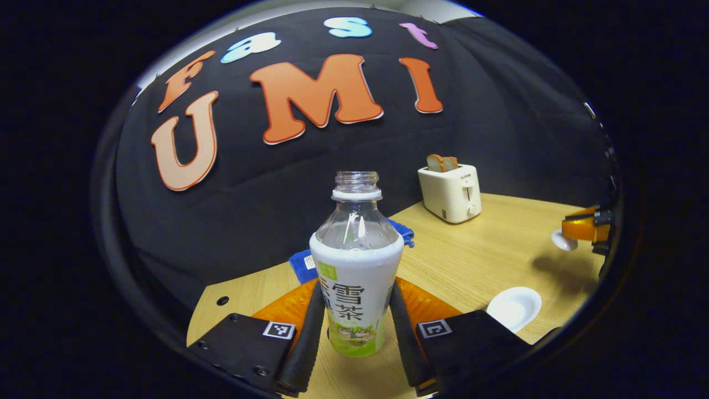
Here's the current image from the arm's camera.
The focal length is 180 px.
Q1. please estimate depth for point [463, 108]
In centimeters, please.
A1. roughly 51.6 cm

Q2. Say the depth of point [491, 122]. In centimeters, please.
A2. roughly 53.4 cm

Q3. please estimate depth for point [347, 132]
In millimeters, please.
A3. roughly 472 mm

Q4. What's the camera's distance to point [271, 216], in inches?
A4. roughly 17.8 in

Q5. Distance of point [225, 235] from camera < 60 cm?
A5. yes

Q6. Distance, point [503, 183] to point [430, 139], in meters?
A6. roughly 0.370 m

